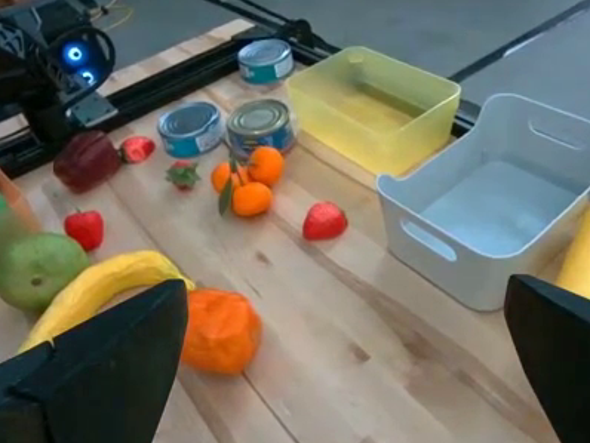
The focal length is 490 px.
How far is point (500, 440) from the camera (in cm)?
33.0
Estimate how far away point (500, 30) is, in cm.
260.2
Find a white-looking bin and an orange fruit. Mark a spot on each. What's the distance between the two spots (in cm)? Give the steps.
White-looking bin: pixel (484, 211), depth: about 48.3 cm
Orange fruit: pixel (252, 196), depth: about 50.7 cm
Difference in the image plane: about 23.4 cm
Depth difference = 50.7 - 48.3 = 2.4 cm
Distance = sqrt(difference in the image plane^2 + depth difference^2) = sqrt(23.4^2 + 2.4^2) = 23.5 cm
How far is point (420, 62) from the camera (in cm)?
248.1
